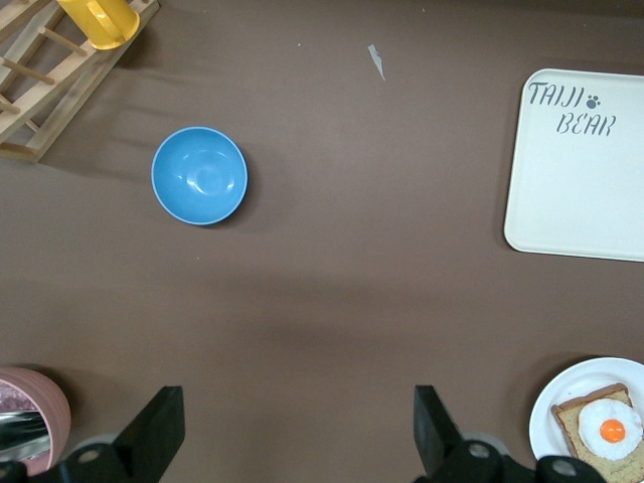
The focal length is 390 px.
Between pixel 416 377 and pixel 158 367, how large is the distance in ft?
1.354

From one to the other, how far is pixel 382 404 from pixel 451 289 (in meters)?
0.213

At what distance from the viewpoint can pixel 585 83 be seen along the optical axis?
559mm

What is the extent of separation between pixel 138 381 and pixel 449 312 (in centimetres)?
51.0

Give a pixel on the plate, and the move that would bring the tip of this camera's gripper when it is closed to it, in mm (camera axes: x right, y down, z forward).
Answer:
(564, 382), offset (375, 147, 426)

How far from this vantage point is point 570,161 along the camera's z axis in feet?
1.876

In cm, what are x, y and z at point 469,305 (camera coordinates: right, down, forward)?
(22.3, 9.2, 60.1)

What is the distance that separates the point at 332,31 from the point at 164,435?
1.885 ft

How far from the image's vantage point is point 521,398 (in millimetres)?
613

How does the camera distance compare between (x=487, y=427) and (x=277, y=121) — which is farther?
(x=487, y=427)

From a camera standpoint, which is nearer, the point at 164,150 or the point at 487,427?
the point at 164,150

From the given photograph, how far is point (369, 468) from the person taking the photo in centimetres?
63.2

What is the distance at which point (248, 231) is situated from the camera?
23.51 inches

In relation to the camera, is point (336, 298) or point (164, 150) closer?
point (164, 150)

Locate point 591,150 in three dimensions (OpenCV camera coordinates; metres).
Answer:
(0.392, -0.141, 0.569)

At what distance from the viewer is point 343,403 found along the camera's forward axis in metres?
0.622

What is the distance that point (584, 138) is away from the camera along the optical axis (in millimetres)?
567

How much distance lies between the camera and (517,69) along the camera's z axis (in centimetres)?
56.1
